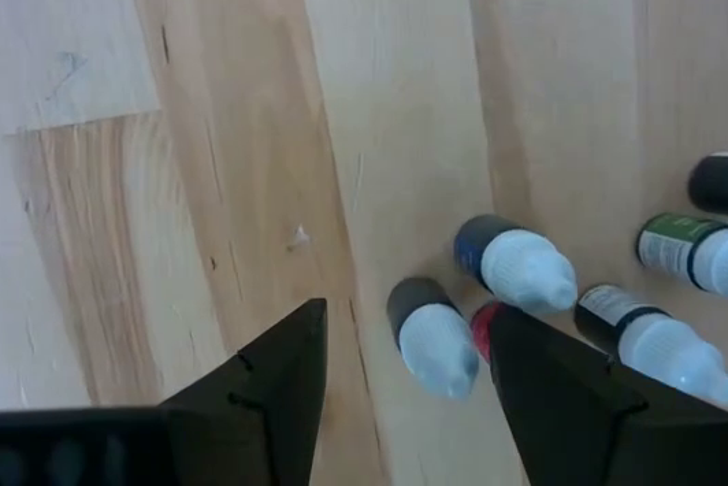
gripper-frame offset to the white cap seen at (528, 275)	Right by 0.9 inches, up by 0.6 inches, back by 0.3 inches.
jaw alignment to the white-capped dropper bottle seen at (727, 259)	Right by 3.0 inches, up by 0.6 inches.
